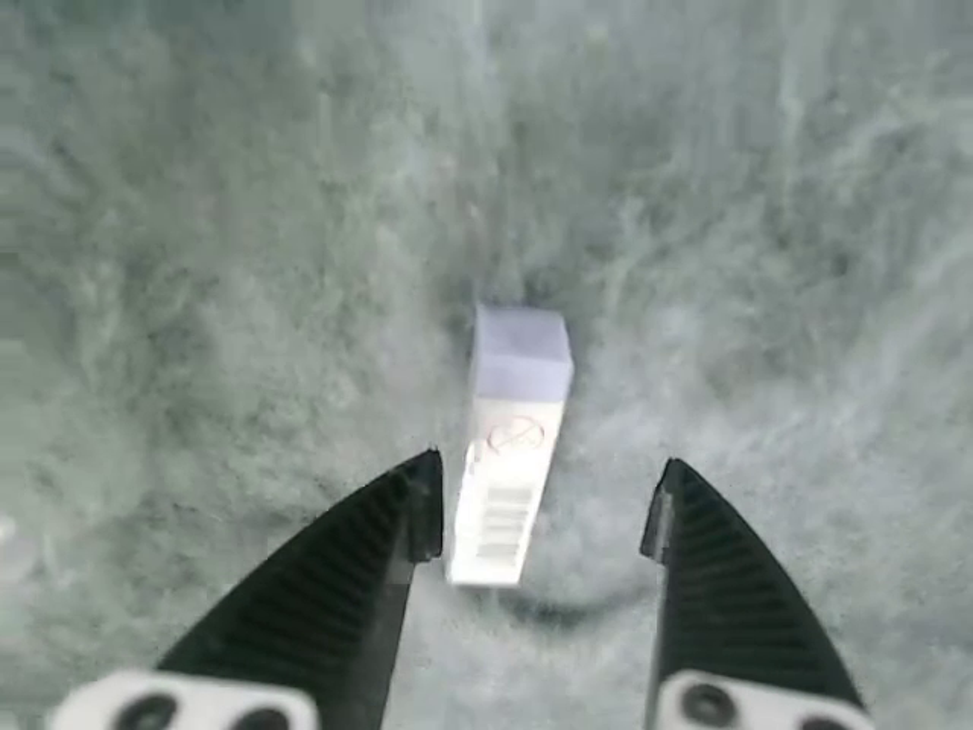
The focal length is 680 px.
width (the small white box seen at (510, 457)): 1.4 centimetres.
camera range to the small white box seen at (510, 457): 11.8 centimetres.
